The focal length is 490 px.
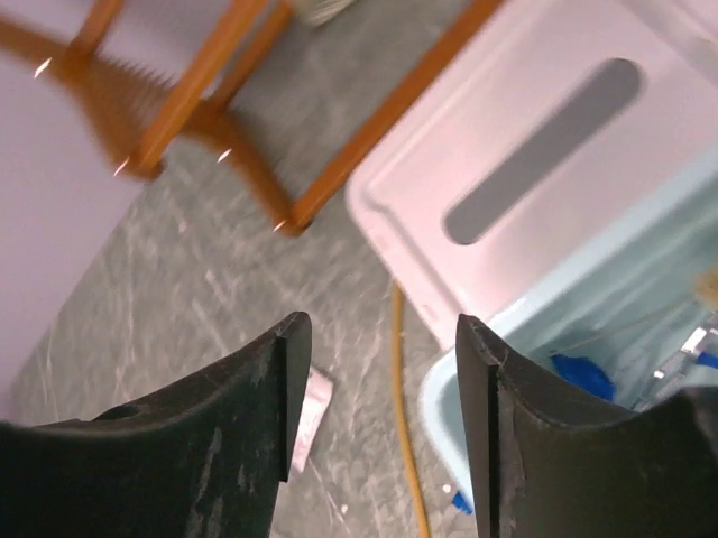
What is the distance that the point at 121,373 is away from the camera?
657mm

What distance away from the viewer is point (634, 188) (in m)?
0.297

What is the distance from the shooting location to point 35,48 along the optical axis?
0.367 metres

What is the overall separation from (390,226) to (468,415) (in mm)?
292

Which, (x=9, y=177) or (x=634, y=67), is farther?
(x=9, y=177)

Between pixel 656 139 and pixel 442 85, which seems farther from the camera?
pixel 442 85

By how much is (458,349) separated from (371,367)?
0.993 feet

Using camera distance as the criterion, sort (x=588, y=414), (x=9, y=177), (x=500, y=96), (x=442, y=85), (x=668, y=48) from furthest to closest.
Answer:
(x=9, y=177)
(x=442, y=85)
(x=500, y=96)
(x=668, y=48)
(x=588, y=414)

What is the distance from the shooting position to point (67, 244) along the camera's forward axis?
2.140 ft

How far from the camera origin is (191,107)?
1.107ft

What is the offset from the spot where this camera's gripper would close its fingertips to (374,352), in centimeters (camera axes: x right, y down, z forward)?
(0.7, 5.6, 28.3)

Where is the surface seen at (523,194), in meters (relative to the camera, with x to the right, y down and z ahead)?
(0.118, -0.053, 0.339)

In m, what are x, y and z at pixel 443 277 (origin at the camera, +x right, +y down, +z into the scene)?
(0.067, 0.007, 0.376)

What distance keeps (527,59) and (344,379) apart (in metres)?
0.307

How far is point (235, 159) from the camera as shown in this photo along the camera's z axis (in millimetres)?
467

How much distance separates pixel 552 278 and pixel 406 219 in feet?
0.656

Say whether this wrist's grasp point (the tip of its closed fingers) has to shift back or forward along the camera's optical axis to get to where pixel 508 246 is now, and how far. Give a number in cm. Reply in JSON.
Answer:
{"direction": "forward", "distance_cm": 19.6}

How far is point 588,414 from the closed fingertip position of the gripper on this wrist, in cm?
8.5

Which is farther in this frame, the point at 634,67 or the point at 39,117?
the point at 39,117

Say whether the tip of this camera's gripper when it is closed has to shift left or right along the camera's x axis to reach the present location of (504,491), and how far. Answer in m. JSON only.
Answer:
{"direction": "right", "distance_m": 0.018}

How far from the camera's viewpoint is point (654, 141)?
0.955 feet

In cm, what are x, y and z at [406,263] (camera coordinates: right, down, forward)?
(4.0, -0.4, 39.8)

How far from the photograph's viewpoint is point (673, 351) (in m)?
0.292

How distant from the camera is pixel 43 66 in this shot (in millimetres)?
366

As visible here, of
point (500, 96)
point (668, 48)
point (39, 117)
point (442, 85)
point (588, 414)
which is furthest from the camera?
point (39, 117)

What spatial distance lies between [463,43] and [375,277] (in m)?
0.203

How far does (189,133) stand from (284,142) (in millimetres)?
91
